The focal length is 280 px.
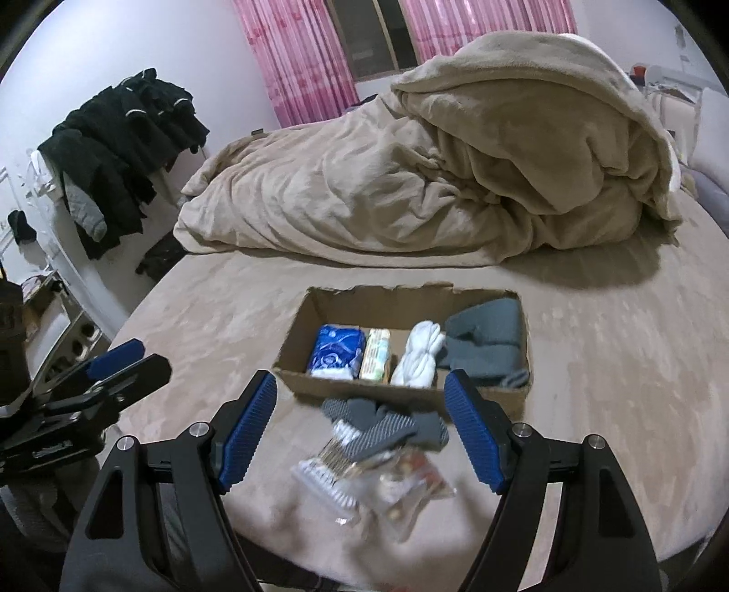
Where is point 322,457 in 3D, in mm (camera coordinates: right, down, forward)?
(-36, 151, 234)

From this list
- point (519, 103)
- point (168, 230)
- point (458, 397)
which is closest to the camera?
point (458, 397)

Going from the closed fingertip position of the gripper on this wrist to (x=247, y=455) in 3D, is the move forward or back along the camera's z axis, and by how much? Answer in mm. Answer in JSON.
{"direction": "back", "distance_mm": 51}

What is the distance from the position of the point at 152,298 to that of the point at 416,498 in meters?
0.783

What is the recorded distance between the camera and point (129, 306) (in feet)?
4.631

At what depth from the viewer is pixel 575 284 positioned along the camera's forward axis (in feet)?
1.076

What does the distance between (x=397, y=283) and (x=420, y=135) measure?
0.789 ft

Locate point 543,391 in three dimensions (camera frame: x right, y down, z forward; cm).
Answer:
(19.7, 10.0, 24.3)

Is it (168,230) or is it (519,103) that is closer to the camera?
(519,103)

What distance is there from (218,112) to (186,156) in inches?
31.51

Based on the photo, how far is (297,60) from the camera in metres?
1.939

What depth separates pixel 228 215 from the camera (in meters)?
0.595

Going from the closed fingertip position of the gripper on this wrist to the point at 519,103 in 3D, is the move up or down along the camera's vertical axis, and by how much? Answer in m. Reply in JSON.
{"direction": "up", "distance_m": 0.243}

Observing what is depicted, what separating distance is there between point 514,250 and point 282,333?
1.234 feet

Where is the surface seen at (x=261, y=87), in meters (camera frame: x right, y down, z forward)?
(-1.039, -2.213, 2.197)

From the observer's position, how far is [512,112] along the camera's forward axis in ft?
0.726

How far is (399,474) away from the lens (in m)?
0.202

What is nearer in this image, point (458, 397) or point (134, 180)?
point (458, 397)

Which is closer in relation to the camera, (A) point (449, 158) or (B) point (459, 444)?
(B) point (459, 444)

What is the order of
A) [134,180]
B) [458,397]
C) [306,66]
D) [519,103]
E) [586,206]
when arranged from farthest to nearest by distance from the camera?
[306,66]
[134,180]
[586,206]
[519,103]
[458,397]

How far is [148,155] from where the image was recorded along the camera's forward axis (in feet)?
3.545

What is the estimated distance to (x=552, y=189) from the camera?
0.287 m

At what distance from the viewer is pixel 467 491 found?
7.86 inches

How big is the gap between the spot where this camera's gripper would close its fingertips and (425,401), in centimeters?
13.5

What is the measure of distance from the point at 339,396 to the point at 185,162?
195.0 cm

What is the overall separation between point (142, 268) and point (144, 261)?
0.071m

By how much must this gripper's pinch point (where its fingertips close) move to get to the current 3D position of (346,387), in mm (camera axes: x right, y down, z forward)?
(-14, 46, 123)
